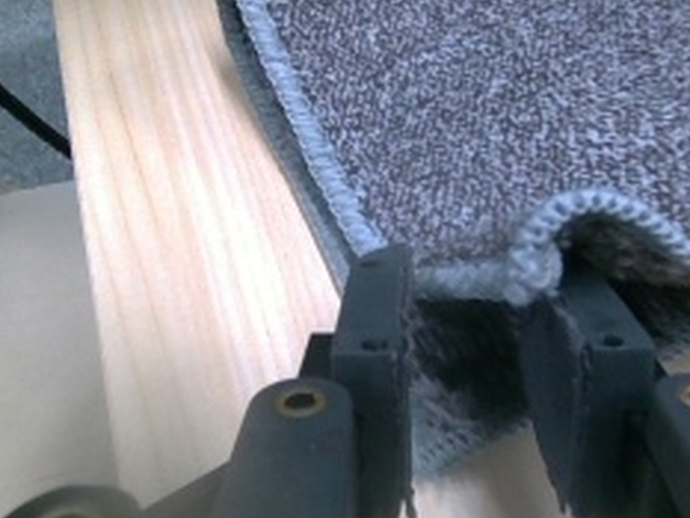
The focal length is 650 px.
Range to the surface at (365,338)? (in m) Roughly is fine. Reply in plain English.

The range from the camera to the surface at (365,338) is 0.07 meters.

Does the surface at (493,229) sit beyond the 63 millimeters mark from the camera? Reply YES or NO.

YES.

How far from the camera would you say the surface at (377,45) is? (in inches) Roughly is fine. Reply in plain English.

Looking through the camera, the surface at (377,45) is about 6 inches away.

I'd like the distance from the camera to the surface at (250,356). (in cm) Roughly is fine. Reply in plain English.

The surface at (250,356) is at a depth of 13 centimeters.

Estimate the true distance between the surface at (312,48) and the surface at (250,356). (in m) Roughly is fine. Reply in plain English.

The distance from the surface at (312,48) to the surface at (250,356) is 0.07 meters.

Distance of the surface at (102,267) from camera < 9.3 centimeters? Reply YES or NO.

NO.

